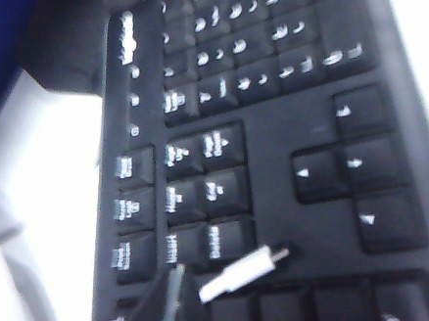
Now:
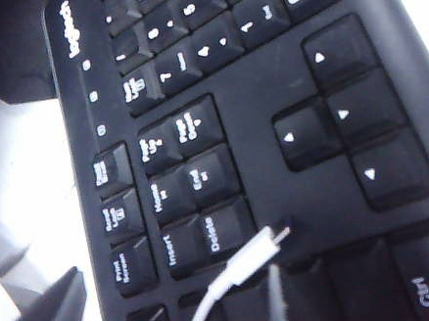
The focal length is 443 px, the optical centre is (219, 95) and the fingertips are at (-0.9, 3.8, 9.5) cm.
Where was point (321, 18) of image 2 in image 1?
[352, 81]
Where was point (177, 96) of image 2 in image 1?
[211, 117]
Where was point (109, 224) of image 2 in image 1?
[122, 214]
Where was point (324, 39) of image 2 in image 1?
[351, 98]
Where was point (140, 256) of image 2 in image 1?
[143, 249]
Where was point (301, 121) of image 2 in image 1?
[317, 162]
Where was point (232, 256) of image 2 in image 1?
[229, 265]
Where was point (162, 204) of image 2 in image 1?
[175, 206]
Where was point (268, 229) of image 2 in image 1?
[268, 248]
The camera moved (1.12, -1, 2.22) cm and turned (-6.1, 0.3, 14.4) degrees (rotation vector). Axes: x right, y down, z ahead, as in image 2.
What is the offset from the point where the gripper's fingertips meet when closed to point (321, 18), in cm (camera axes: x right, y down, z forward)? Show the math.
In image 1: (352, 81)
Lens distortion: small
Corrected for the turn = (352, 81) rotated by (6.1, -0.3, -14.4) degrees = (338, 1)
Shift in x = 338 - 321 = 17 px
Pixels from centre = 338 - 219 = 119 px
Depth = (focal length * move right - pixels from centre * move ahead) / shift = (443 * 1.12 - 119 * 2.22) / 17 = (496.16 - 264.18) / 17 = 231.98 / 17 = 13.6 cm
Right of the camera = (x - centre x) * depth / focal length = (321 - 219) * 13.6 / 443 = 3.1 cm
Down from the camera = (y - centre y) * depth / focal length = (18 - 95) * 13.6 / 443 = -2.4 cm
From the fingertips = (right, down, depth) - fingertips = (3.1, -2.4, 13.6) - (-0.9, 3.8, 9.5) = (4.0, -6.2, 4.1) cm
Between the fingers? no
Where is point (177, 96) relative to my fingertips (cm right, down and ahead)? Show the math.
In image 1: (211, 117)
Lens distortion: small
Corrected for the turn = (211, 117) rotated by (6.1, -0.3, -14.4) degrees = (209, 72)
Shift in x = 209 - 177 = 32 px
Pixels from centre = 209 - 219 = -10 px
Depth = (focal length * move right - pixels from centre * move ahead) / shift = (443 * 1.12 - (-10) * 2.22) / 32 = (496.16 - (-22.2)) / 32 = 518.36 / 32 = 16.2 cm
Right of the camera = (x - centre x) * depth / focal length = (177 - 219) * 16.2 / 443 = -1.5 cm
Down from the camera = (y - centre y) * depth / focal length = (96 - 95) * 16.2 / 443 = 0.0 cm
From the fingertips = (right, down, depth) - fingertips = (-1.5, 0.0, 16.2) - (-0.9, 3.8, 9.5) = (-0.6, -3.8, 6.7) cm
Between the fingers? no
